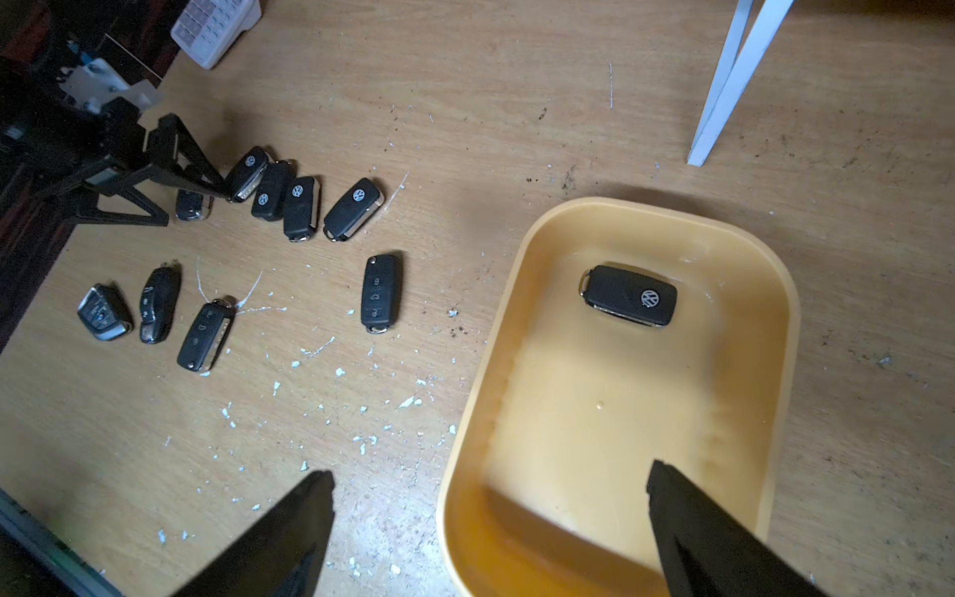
Input: After a vertical cut through the gripper's center, which piece, left or right, should I keep to hold on to the black car key at (x=631, y=294)?
Output: Right.
Input: To close up the packing gap between the gripper and the black car key at (x=631, y=294), which direction should the black car key at (x=631, y=294) be pushed, as seen from the camera, right or left?
Output: Left.
